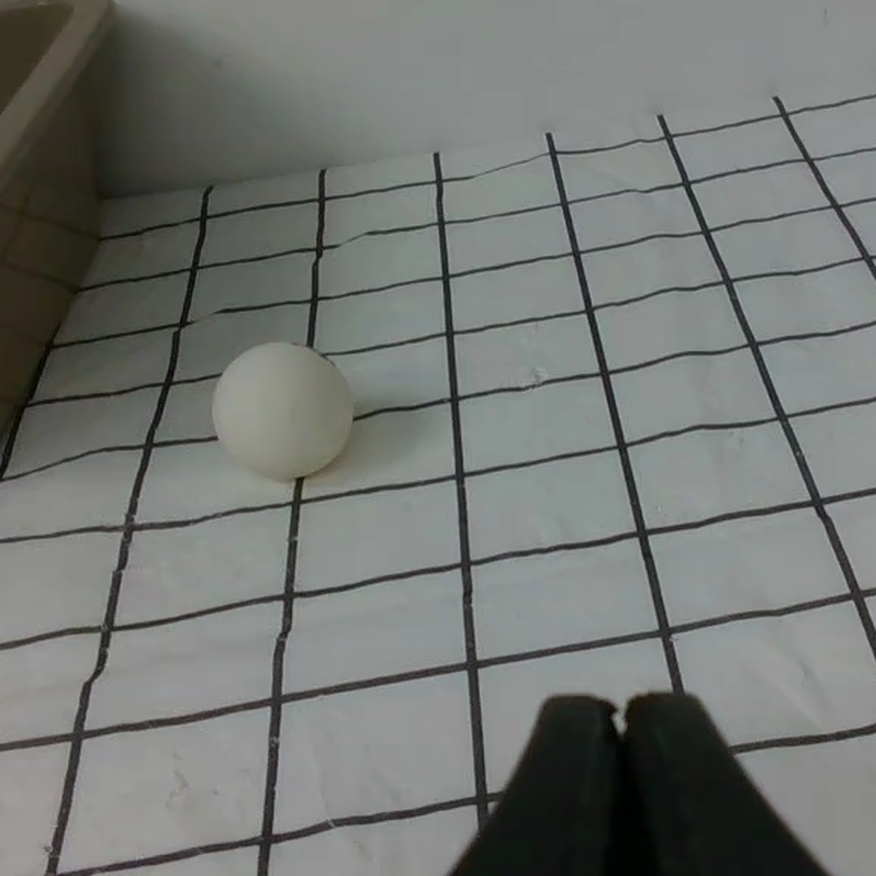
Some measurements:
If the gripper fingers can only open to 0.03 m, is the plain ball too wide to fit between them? yes
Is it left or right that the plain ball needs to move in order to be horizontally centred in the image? right
